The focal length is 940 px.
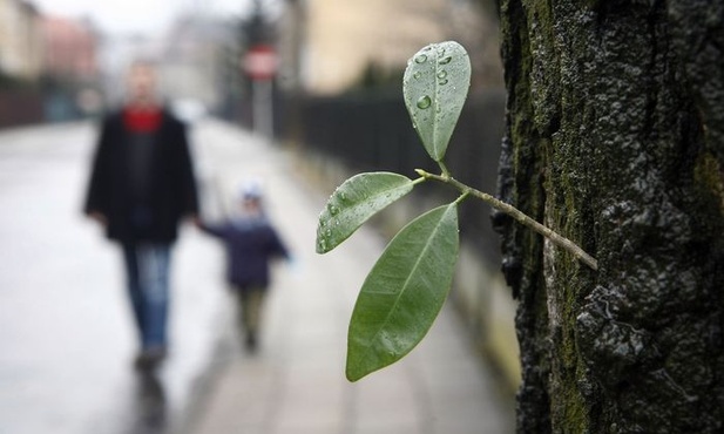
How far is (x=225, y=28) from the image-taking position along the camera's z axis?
166 ft

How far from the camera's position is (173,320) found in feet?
22.6

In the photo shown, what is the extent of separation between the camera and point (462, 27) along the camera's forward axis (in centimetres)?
1633

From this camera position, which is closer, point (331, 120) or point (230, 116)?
point (331, 120)

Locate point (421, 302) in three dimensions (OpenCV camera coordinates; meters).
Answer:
(0.05, 0.06, 0.71)

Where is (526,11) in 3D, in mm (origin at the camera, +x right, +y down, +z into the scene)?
(149, -187, 853)

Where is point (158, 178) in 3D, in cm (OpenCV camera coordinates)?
(-116, -22, 538)

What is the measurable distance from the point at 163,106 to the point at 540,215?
4861mm

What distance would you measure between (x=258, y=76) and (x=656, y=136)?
27851mm

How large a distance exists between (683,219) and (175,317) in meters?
6.63

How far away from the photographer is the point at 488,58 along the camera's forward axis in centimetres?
1338

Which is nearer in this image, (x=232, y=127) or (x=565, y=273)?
(x=565, y=273)

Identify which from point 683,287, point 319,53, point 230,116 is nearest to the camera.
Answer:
point 683,287

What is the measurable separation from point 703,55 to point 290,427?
4098mm

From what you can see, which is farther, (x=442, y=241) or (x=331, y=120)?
(x=331, y=120)

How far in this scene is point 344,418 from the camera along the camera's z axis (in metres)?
4.53

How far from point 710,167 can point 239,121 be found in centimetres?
5147

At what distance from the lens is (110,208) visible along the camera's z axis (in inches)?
211

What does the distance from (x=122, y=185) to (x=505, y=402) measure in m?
2.44

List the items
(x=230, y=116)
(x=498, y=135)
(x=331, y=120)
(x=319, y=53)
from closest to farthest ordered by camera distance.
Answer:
(x=498, y=135), (x=331, y=120), (x=319, y=53), (x=230, y=116)

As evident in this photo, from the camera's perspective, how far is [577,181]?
0.72 m

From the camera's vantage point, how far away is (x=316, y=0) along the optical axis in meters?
30.9

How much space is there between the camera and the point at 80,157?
25.8 metres
